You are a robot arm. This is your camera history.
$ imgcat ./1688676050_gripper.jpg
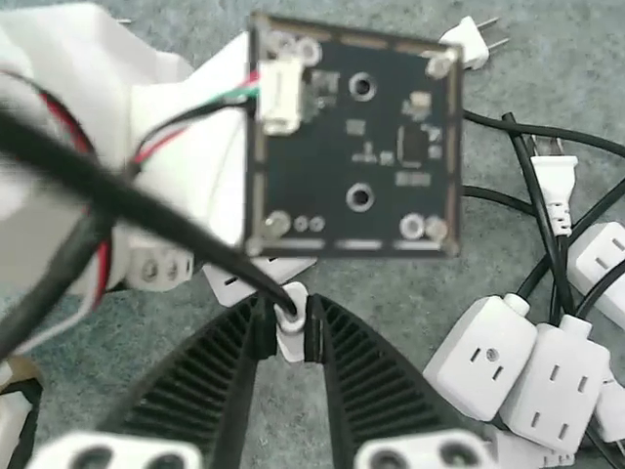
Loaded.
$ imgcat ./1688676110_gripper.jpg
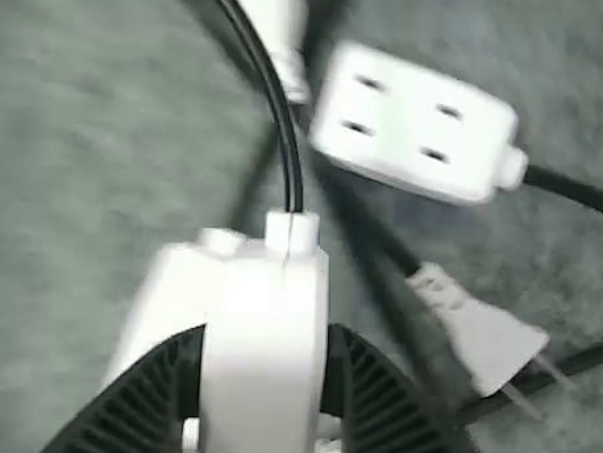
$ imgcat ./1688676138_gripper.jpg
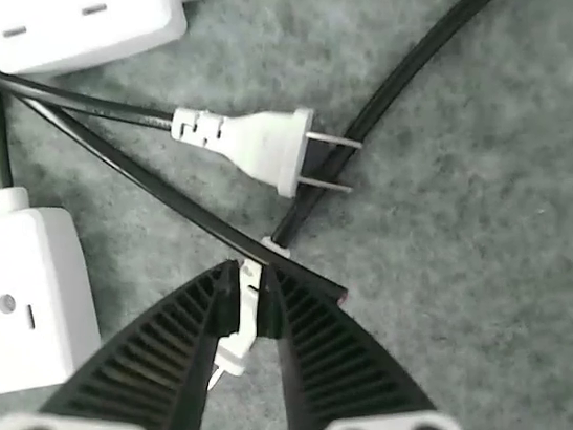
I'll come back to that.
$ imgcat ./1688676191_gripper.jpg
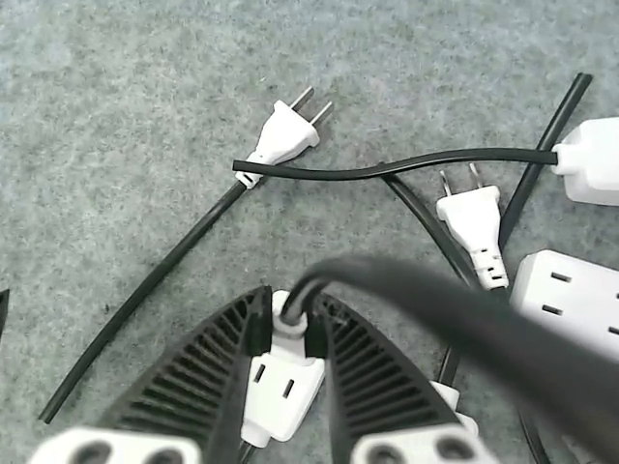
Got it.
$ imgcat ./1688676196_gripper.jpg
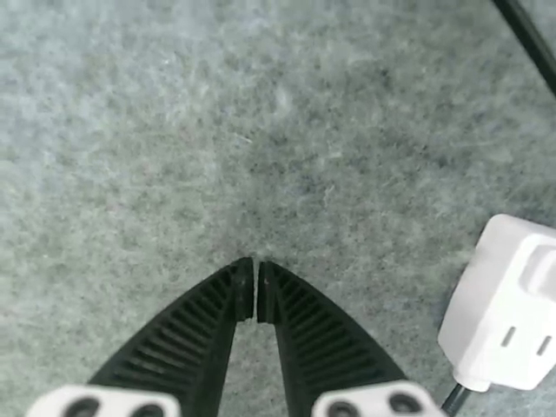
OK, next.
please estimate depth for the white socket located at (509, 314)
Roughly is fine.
113 millimetres

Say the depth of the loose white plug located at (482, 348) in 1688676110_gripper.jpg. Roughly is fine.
168 millimetres

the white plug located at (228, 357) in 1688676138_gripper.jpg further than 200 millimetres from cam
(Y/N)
N

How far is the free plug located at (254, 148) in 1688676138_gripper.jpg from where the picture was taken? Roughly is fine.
129 millimetres

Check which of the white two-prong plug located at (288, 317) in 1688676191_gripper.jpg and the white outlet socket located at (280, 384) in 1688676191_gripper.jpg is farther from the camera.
the white outlet socket

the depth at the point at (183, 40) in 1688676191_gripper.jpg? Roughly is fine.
224 millimetres

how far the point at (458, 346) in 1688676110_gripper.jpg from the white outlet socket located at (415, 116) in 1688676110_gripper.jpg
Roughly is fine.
67 millimetres

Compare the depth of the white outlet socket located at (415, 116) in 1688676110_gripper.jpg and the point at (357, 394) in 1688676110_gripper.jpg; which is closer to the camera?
the point at (357, 394) in 1688676110_gripper.jpg

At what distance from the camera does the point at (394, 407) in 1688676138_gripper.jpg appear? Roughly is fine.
84 millimetres

